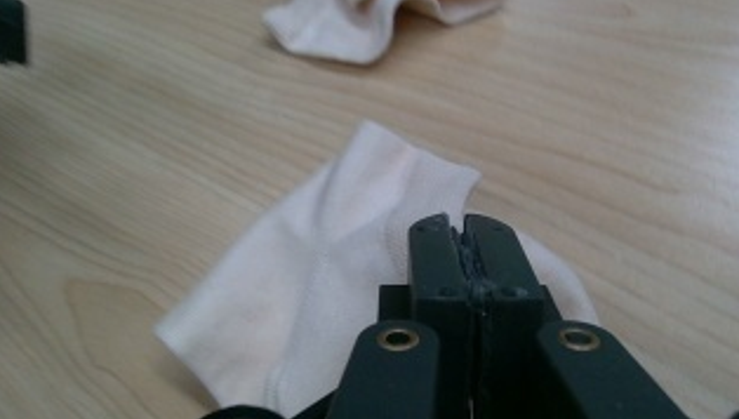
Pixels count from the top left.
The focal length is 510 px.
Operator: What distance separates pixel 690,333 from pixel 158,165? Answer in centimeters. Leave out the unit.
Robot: 18.3
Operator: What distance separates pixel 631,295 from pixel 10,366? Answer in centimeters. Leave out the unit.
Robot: 17.6
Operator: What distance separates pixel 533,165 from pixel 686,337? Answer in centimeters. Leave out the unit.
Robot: 7.2
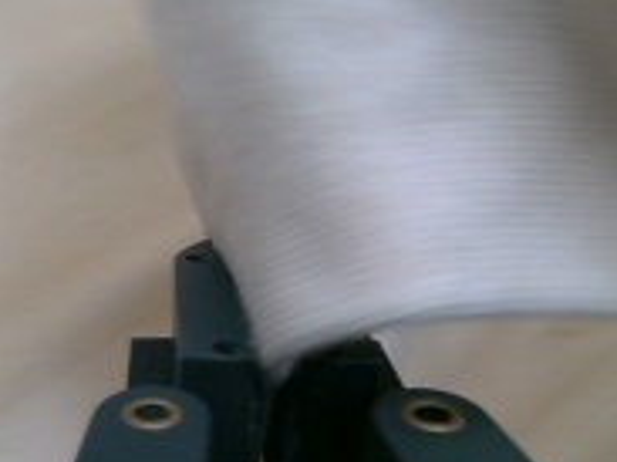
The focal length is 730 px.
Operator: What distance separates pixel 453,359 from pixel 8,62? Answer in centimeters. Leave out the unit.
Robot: 13.9
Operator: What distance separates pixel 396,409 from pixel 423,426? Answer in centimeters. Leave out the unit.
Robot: 0.4
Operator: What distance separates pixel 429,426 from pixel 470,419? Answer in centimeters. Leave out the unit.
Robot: 0.5
